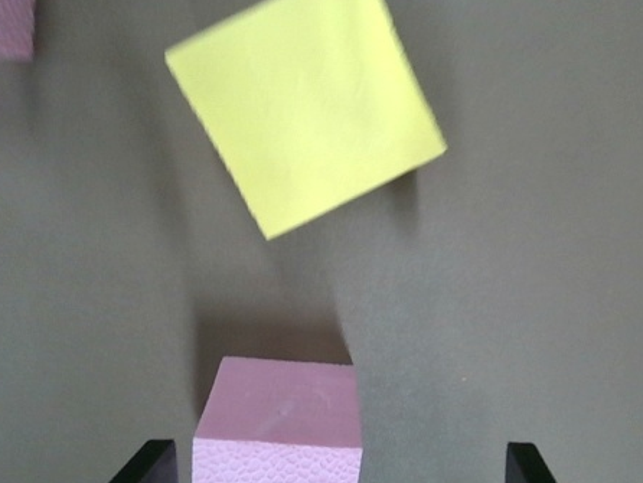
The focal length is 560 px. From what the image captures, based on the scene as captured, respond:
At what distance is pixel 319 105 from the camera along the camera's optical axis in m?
0.166

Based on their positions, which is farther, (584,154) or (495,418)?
(495,418)

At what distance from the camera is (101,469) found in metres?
0.271

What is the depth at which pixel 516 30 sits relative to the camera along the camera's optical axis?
21.7cm

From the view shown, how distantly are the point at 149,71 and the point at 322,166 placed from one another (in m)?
0.094

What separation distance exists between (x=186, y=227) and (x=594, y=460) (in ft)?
0.760

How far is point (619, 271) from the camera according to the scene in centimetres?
24.3

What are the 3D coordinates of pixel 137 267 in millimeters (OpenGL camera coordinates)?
(-77, -11, -244)

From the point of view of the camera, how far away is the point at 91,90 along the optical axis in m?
0.224

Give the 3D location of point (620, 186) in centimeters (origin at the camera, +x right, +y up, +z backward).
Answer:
(13.0, 2.4, -23.3)

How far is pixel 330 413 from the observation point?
21.8 centimetres

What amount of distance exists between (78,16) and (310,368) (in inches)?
6.57

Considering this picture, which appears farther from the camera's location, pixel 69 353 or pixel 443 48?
pixel 69 353

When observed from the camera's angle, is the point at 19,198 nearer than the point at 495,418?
Yes

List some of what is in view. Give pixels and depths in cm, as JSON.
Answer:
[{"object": "pink foam cube", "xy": [278, 473], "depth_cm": 20.0}, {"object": "yellow foam cube", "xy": [303, 91], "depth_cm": 16.5}]

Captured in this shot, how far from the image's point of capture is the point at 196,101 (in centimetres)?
16.7

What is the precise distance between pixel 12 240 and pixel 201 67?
13.0 centimetres

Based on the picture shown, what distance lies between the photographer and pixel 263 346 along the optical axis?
0.255m
